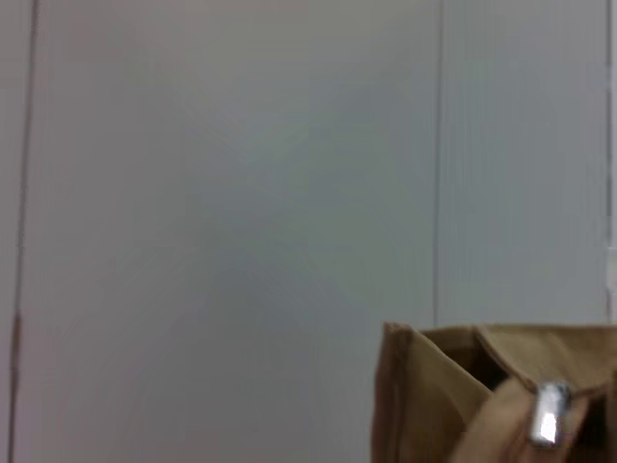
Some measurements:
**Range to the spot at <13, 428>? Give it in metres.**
0.368

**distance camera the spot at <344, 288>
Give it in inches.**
21.1

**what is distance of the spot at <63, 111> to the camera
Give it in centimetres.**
37.7

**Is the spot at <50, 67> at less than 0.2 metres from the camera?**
No

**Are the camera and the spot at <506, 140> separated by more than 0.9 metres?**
No

